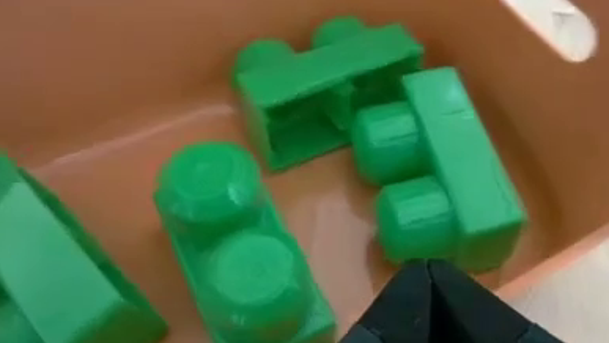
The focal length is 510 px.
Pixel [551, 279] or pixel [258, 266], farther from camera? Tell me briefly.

Pixel [551, 279] sits farther back.

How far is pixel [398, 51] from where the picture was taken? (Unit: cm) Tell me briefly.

Close to 17.6 cm.

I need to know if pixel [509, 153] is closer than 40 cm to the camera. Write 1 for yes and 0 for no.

1

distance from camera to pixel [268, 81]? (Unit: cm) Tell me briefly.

17.0 cm from the camera.

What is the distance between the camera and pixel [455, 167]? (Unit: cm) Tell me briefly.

That's 14.6 cm.

